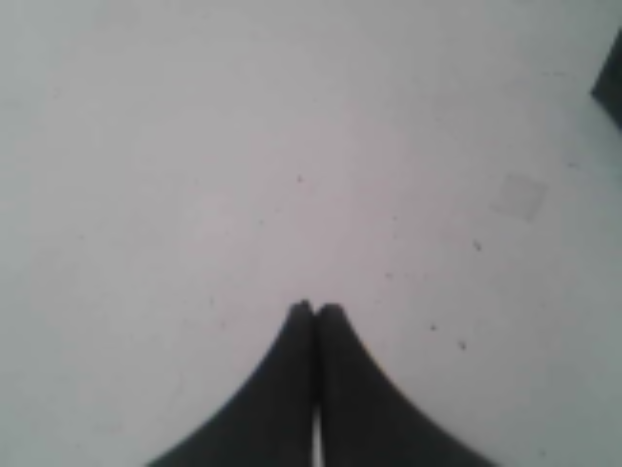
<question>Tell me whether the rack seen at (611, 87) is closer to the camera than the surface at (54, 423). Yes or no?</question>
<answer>No</answer>
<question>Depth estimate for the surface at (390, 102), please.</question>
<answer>16.8 inches</answer>
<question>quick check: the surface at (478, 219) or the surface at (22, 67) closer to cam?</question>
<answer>The surface at (478, 219)</answer>
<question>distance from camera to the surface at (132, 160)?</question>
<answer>14.2 inches</answer>
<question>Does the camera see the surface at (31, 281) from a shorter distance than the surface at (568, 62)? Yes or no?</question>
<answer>Yes</answer>
